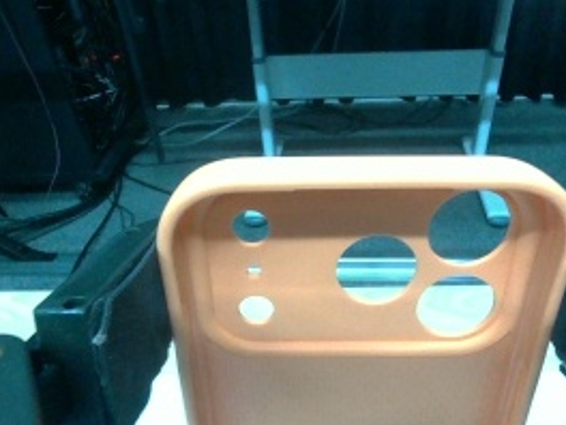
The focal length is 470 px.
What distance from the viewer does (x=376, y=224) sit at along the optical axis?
0.084 m

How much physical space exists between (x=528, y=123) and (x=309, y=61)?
969 millimetres

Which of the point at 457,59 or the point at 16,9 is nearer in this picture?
the point at 16,9

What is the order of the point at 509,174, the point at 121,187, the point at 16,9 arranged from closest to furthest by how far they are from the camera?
the point at 509,174
the point at 16,9
the point at 121,187

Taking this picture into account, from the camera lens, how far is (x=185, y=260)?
85 millimetres

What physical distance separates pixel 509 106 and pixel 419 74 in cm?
68.2

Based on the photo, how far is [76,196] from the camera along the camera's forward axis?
1.641m

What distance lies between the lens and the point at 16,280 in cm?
135.5

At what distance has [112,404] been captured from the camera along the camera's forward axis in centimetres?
7.0

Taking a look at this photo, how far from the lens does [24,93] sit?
129.3 centimetres

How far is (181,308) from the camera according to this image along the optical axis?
0.283ft

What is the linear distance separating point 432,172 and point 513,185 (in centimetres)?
1.3

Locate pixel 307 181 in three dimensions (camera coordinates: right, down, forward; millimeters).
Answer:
(4, -5, 75)

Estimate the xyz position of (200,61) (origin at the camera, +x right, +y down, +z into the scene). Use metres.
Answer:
(-0.349, -0.646, 2.023)

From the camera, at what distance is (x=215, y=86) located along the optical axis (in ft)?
6.878

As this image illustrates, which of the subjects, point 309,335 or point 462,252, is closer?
point 309,335

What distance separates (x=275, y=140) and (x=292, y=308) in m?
1.654

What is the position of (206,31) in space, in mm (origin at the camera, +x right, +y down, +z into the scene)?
(-309, -745, 1943)

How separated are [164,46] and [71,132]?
2.359 feet

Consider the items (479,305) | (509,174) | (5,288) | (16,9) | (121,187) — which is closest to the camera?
(509,174)

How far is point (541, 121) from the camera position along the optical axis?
1.833 m

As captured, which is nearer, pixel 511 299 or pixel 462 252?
pixel 511 299

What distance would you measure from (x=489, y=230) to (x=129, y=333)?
1.442 m
